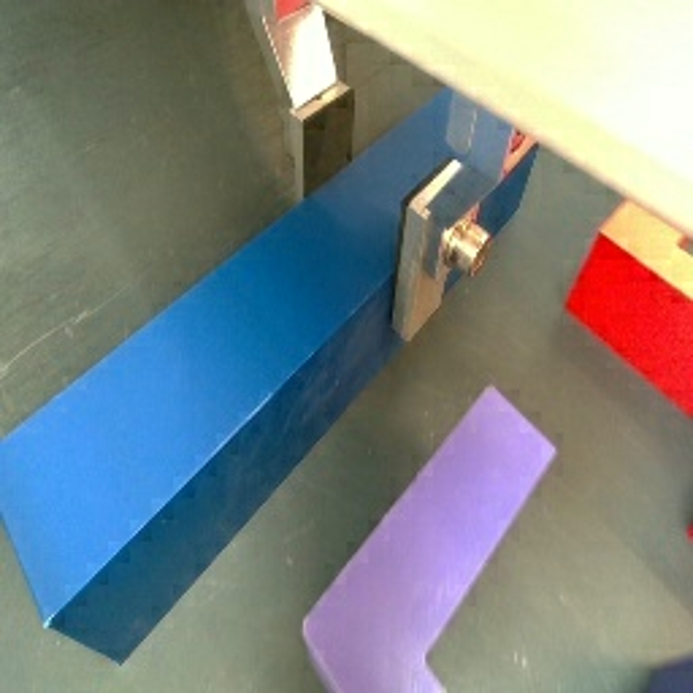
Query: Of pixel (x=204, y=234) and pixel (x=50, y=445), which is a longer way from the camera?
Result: pixel (x=204, y=234)
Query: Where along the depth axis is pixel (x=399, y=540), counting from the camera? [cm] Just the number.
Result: 9.4
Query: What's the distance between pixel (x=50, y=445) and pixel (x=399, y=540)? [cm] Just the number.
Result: 9.5
